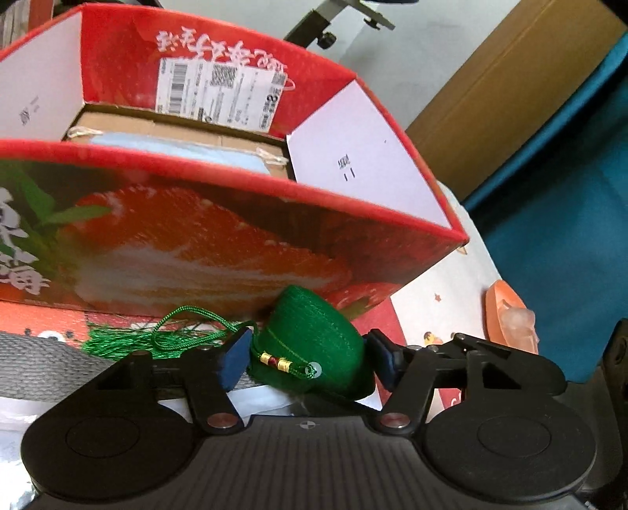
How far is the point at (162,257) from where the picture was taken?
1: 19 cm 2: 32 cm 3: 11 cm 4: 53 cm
3
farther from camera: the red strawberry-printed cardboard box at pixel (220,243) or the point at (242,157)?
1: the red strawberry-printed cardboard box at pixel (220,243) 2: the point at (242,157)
2
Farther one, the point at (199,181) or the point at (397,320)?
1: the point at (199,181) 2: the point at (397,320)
2
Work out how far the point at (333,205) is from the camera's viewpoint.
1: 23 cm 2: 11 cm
2
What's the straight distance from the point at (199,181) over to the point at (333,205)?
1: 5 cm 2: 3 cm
1
